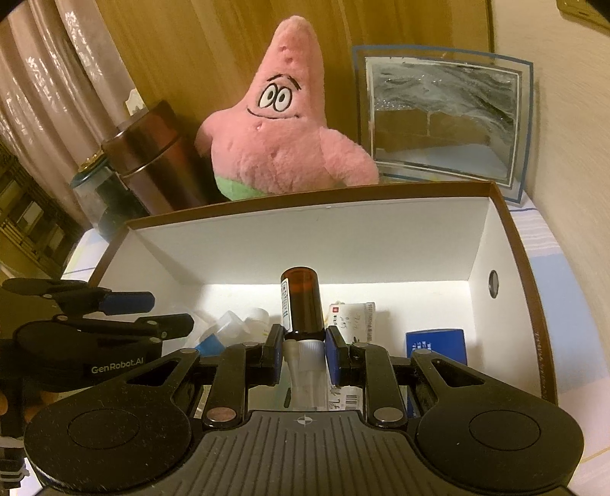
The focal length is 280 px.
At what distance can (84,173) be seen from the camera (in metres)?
0.33

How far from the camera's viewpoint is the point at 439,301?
243mm

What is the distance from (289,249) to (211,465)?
0.22 m

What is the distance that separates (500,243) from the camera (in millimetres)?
155

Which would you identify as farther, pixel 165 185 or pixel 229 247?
pixel 165 185

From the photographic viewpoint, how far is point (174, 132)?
12.19 inches

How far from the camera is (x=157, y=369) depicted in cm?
7.6

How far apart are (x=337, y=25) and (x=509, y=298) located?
1.126ft

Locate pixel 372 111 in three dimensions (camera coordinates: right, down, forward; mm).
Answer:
(85, -190, 313)

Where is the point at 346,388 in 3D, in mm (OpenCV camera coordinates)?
(31, 89, 192)

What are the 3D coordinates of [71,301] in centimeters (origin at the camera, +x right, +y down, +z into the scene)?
(-17.0, 2.6, 15.6)

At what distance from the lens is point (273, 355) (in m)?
0.10

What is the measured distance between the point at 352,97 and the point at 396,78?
0.07 m

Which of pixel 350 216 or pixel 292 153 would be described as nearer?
pixel 350 216

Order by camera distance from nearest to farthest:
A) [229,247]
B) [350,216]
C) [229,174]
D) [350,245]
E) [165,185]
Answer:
[350,216] → [350,245] → [229,247] → [229,174] → [165,185]

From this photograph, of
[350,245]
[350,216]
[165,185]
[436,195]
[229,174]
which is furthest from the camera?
[165,185]

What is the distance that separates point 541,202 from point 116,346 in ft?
1.45

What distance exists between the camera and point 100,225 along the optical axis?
381 mm

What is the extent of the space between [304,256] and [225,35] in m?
0.30

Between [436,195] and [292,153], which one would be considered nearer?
[436,195]

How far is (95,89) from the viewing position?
92.6 centimetres

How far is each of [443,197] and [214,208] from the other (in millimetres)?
179

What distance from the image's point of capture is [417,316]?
0.24 meters
